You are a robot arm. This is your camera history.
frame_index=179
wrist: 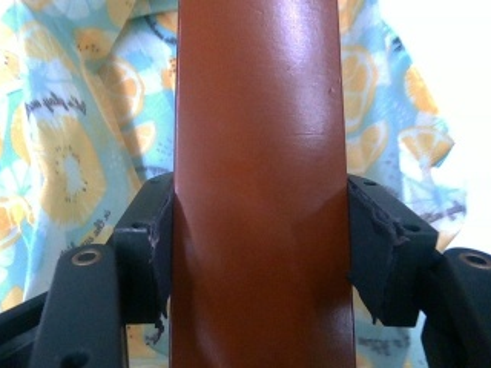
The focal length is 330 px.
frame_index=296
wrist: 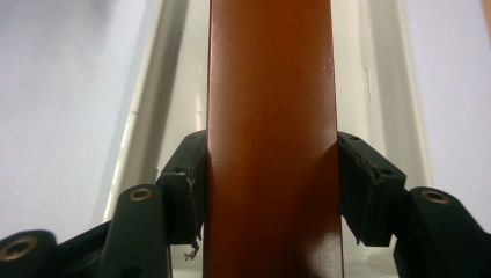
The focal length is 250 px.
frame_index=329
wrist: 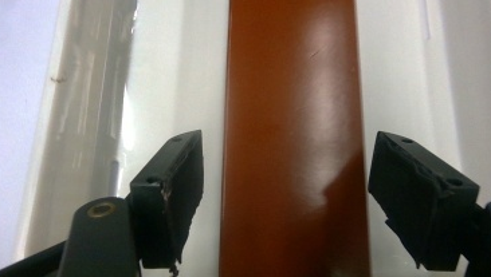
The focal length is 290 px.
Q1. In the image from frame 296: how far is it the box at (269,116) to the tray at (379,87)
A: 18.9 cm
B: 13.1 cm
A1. A

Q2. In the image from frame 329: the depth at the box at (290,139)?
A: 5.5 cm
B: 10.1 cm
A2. B

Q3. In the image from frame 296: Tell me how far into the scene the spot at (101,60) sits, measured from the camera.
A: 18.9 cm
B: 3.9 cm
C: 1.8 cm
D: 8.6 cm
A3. A

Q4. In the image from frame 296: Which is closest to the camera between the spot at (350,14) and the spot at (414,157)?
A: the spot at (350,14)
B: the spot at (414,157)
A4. B

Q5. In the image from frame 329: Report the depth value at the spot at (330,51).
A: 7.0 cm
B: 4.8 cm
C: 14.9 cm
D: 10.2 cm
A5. D

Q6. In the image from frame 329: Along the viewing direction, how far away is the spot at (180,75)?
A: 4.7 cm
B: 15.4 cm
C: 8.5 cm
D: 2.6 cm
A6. B

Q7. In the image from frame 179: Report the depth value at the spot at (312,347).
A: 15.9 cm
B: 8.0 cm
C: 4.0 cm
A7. B

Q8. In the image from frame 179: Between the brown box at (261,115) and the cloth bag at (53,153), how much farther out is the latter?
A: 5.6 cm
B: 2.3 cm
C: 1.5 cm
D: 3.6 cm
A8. D

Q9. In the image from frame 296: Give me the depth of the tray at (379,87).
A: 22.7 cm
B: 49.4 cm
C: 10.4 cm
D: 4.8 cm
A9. A

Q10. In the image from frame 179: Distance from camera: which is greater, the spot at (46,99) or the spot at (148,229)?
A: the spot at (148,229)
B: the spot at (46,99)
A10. B

